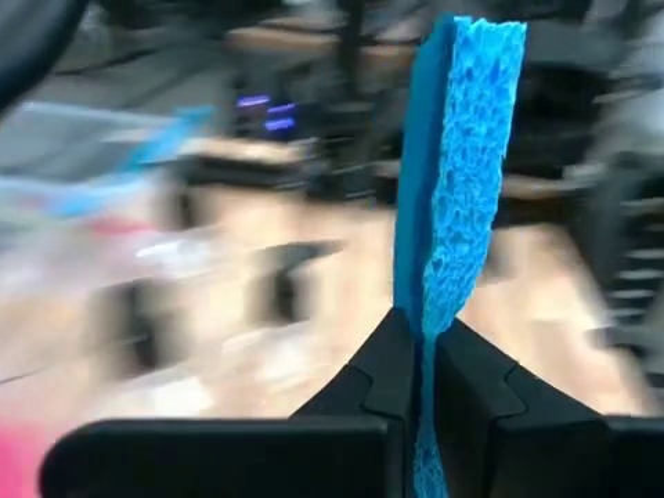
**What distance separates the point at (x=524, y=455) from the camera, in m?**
0.048 m from the camera.

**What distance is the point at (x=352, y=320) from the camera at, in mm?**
That's 486 mm.

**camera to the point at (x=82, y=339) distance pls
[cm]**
Looks like 44.8 cm.

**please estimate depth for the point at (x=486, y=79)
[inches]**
Estimated at 3.2 in.

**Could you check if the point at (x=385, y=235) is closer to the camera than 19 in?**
No

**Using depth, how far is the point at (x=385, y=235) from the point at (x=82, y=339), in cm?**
They're about 37.6 cm apart.

